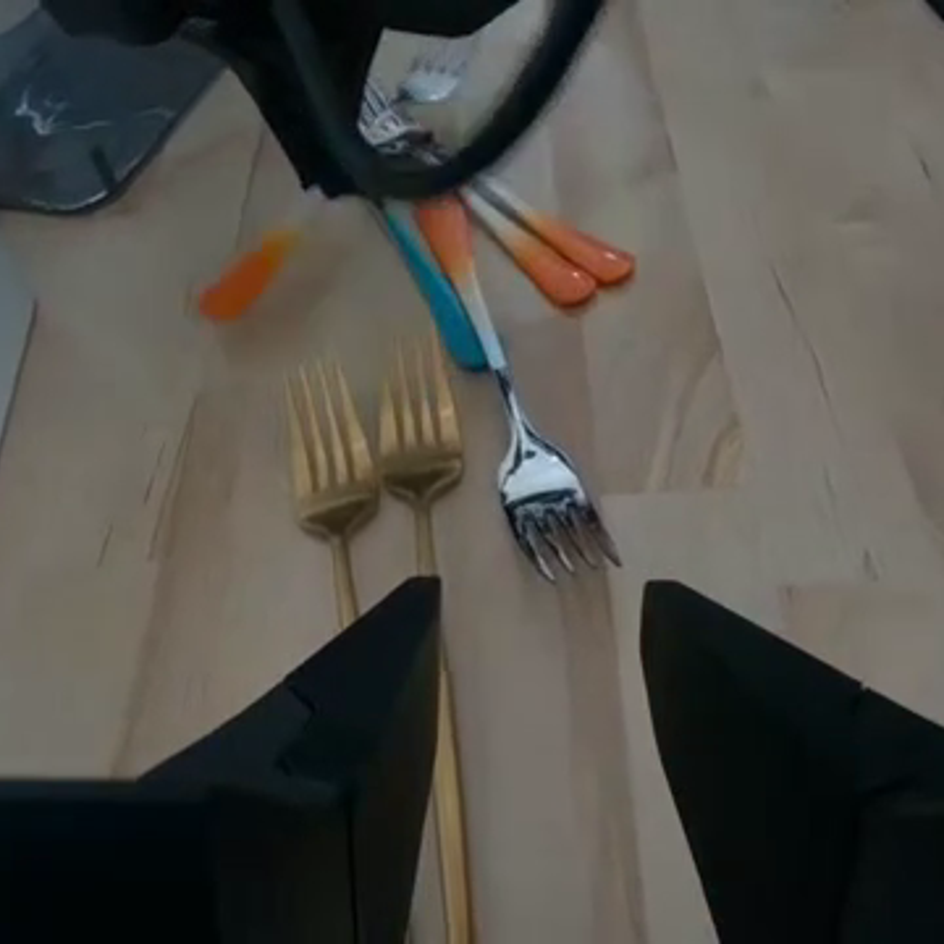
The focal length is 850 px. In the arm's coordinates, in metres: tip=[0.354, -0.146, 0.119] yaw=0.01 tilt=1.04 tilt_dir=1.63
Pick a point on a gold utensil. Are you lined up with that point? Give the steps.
Gold utensil: at (334, 481)
Going straight down, the gripper lands at: (566, 877)
Gap right in the image: about -0.068 m
Gap up in the image: about 0.119 m
Image right, in the arm's axes = (cos(yaw), sin(yaw)) = (cos(0.01), sin(0.01)) = (1.000, 0.010)
Image up, in the arm's axes = (-sin(yaw), cos(yaw)) = (-0.010, 1.000)
Move = gap right * image right + gap up * image up = -0.068 * (1.000, 0.010) + 0.119 * (-0.010, 1.000) = (-0.069, 0.118) m
Goal = tip + move = (0.354, -0.146) + (-0.069, 0.118) = (0.285, -0.028) m
Length of the move = sqrt((-0.069)^2 + 0.118^2) = 0.137 m
Lined up (within 0.02 m)? 0.137 >= 0.02, so no
